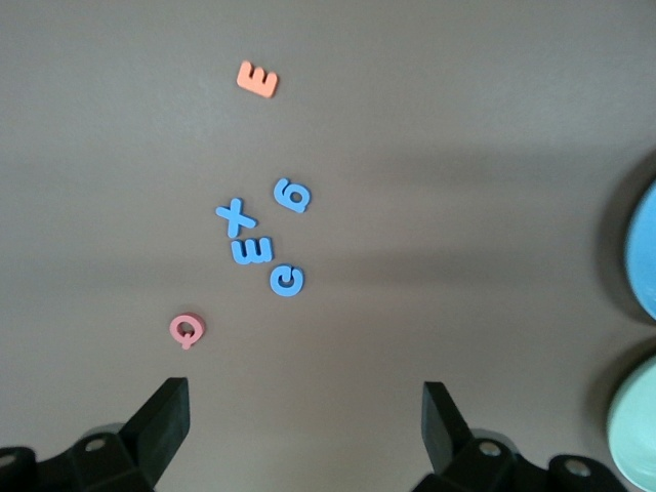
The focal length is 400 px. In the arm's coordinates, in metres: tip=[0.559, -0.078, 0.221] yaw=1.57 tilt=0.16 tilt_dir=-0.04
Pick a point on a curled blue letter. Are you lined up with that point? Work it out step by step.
Curled blue letter: at (288, 279)
Where the gripper would land: (321, 255)
Error right in the image ≈ -0.032 m
Error up in the image ≈ -0.021 m
Image right, in the arm's axes = (cos(yaw), sin(yaw)) = (cos(1.57), sin(1.57)) = (0.001, 1.000)
Image up, in the arm's axes = (-sin(yaw), cos(yaw)) = (-1.000, 0.001)
Move = error right · image right + error up · image up = -0.032 · (0.001, 1.000) + (-0.021) · (-1.000, 0.001) = (0.021, -0.032) m
New position = tip + move = (0.559, -0.078) + (0.021, -0.032) = (0.580, -0.110) m
Length of the move = √(0.021² + (-0.032)²) = 0.038 m
Lined up (within 0.02 m)? 0.038 ≥ 0.02, so no
